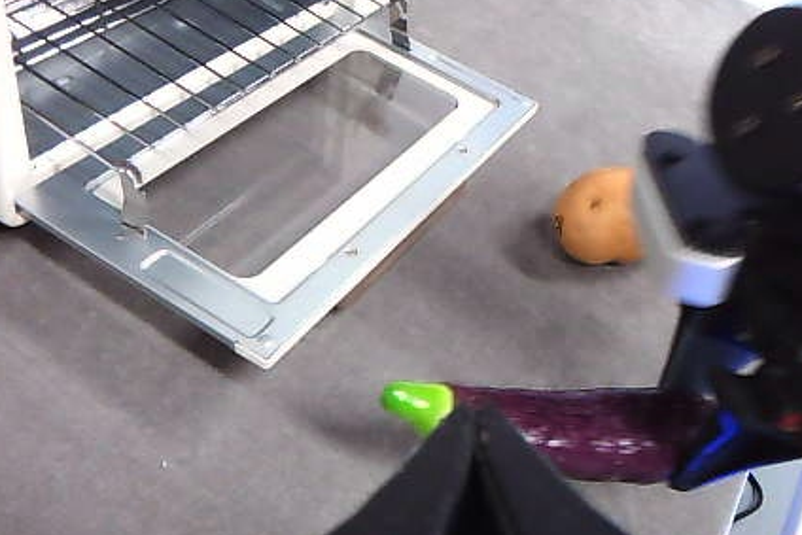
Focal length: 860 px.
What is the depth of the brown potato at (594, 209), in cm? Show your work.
Physical size ≈ 6.0 cm
Edge pixels: (590, 171), (600, 263)
Apparent size = √((600 − 590)² + (263 − 171)²) = 93 px
Distance = focal length × physical size ÷ apparent size = 860 × 6.0 ÷ 93 = 55.5 cm
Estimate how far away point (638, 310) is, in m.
0.548
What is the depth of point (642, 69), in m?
0.750
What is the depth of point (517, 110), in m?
0.579
